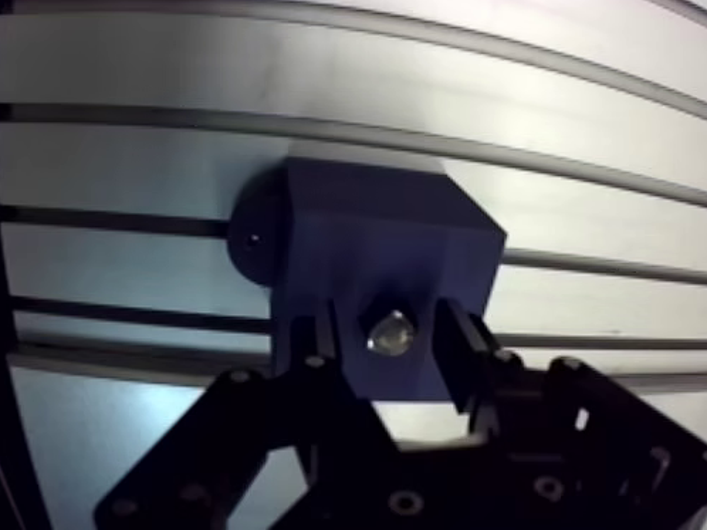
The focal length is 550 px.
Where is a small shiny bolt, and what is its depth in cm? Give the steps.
Position in the image: (392, 331)
Opposite edges: (375, 352), (409, 321)
Size in pixels = sqrt((409 - 375)^2 + (352 - 321)^2) = 46 px
Actual size ≈ 1.5 cm
Distance = focal length * actual size / size in pixels = 550 * 1.5 / 46 = 17.9 cm
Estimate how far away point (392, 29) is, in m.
0.22
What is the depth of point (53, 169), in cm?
22.9
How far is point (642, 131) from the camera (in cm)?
23.1
